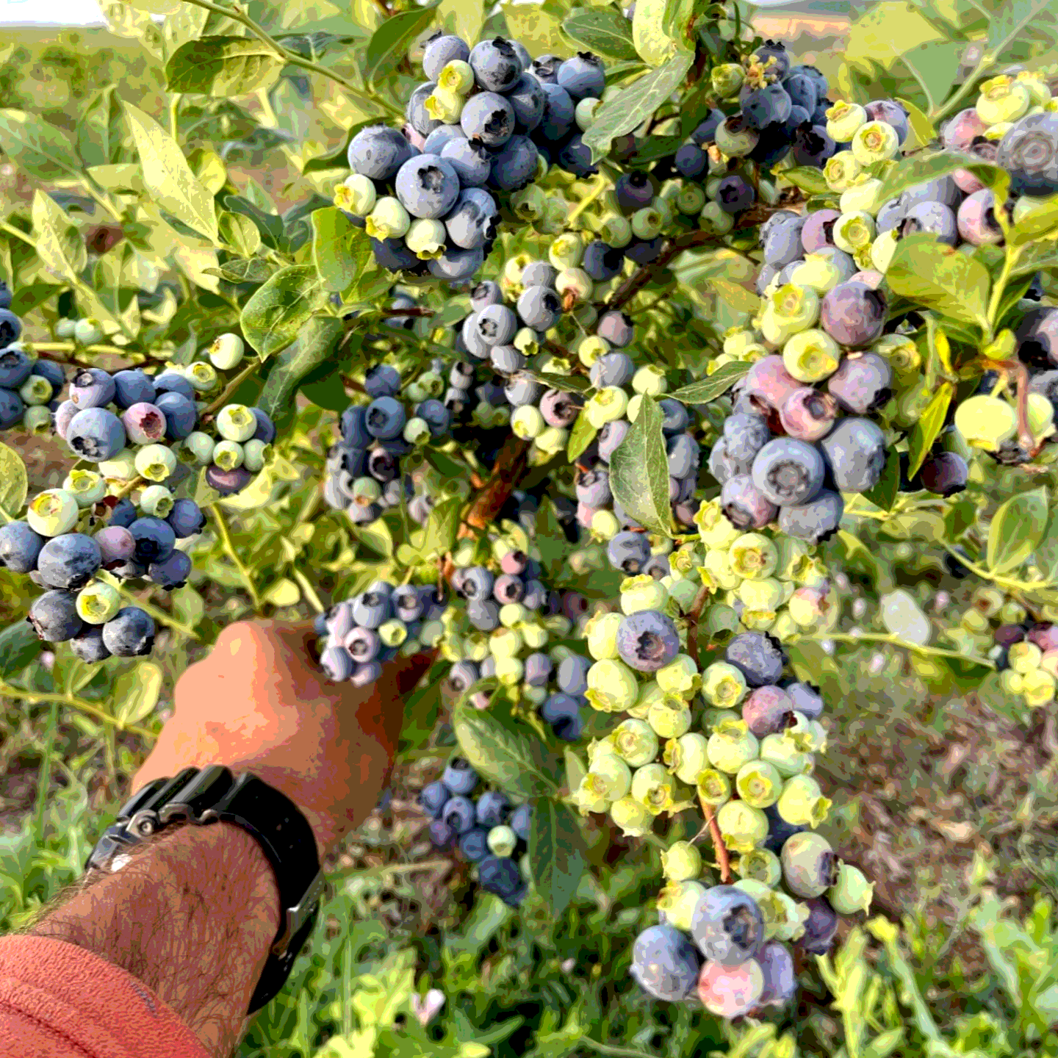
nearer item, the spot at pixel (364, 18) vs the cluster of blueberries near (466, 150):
the cluster of blueberries near (466, 150)
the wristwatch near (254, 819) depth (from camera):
42 centimetres
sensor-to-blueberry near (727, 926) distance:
25 centimetres
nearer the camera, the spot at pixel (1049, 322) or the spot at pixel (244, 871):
the spot at pixel (1049, 322)
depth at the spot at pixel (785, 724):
28 centimetres
